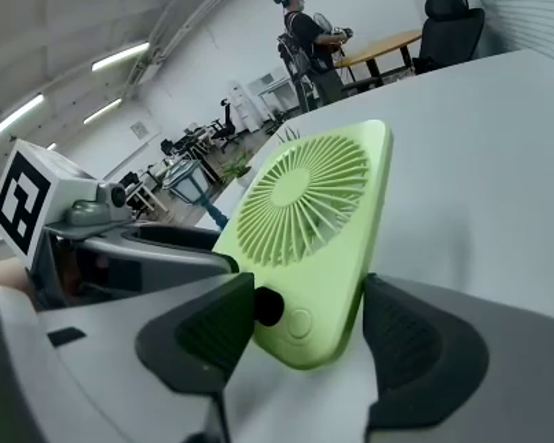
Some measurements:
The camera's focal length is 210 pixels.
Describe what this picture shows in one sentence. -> A gripper with black fingers is at a light green portable fan over a white table, with a person and office furniture in the background of a large room.
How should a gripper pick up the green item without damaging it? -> Grip its solid edges gently, avoiding the slats.
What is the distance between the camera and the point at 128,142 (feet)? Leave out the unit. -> 17.0
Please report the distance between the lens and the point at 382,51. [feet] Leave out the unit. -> 3.7
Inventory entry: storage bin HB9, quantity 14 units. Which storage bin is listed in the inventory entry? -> The storage bin listed is HB9.
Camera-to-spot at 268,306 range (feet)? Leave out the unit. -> 0.4
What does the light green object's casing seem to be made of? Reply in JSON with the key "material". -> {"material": "plastic"}
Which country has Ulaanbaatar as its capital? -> Ulaanbaatar is the capital of Mongolia.
